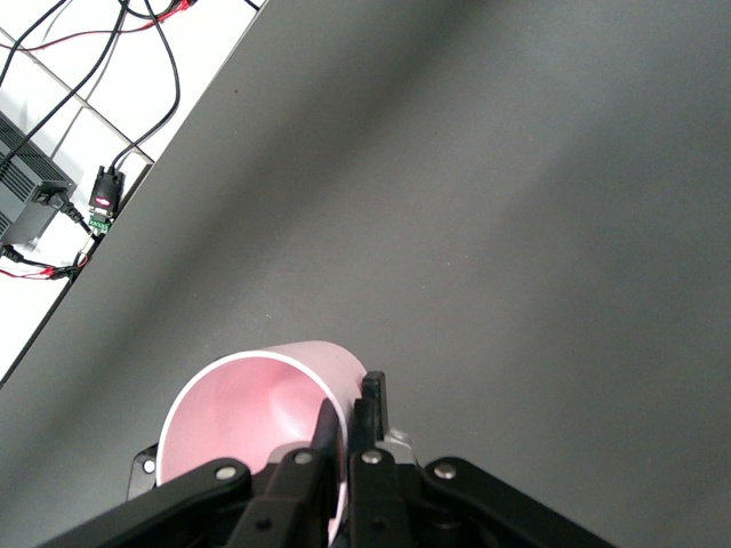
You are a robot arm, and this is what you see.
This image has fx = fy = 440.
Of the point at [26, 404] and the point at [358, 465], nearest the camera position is the point at [358, 465].
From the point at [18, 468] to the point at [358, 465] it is 85.0 cm.
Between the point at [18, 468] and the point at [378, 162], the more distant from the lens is the point at [18, 468].
